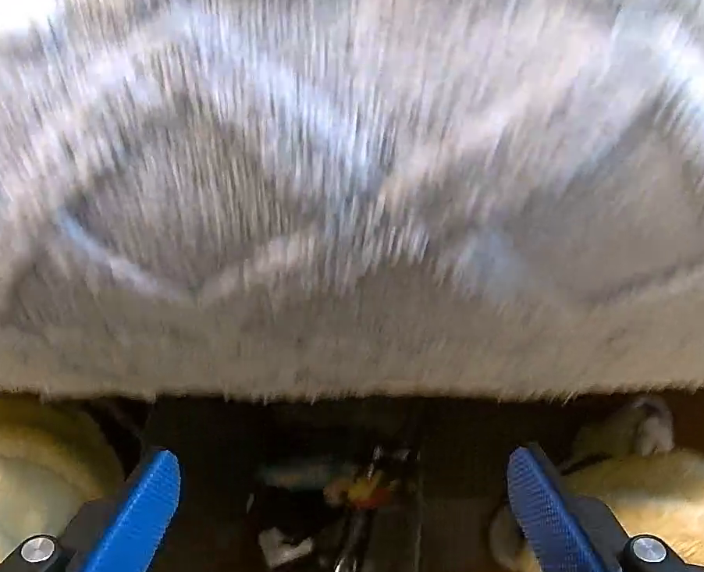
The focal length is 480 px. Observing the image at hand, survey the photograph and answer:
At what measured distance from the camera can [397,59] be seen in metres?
0.086

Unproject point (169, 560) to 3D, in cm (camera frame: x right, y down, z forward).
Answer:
(-13.3, 19.8, 29.0)

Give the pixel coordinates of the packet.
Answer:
(298, 474)

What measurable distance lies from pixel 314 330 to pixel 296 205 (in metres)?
0.047

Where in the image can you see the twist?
[368, 490]

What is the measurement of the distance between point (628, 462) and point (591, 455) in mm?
103

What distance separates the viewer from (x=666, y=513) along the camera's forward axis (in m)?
0.231

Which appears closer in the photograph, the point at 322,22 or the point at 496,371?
the point at 322,22

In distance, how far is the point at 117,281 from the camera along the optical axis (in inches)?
4.80

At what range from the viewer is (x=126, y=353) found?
0.159 m

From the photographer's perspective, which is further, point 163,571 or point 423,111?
point 163,571

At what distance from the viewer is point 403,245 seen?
0.106 meters

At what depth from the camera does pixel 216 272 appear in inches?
4.61

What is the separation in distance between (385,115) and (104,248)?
0.254ft

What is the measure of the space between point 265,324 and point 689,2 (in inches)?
5.38

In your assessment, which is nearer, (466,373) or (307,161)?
(307,161)

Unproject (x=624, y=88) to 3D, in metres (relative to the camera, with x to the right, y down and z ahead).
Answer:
(0.054, -0.041, 0.080)

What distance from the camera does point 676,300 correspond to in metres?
0.111

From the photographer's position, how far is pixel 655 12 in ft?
0.240
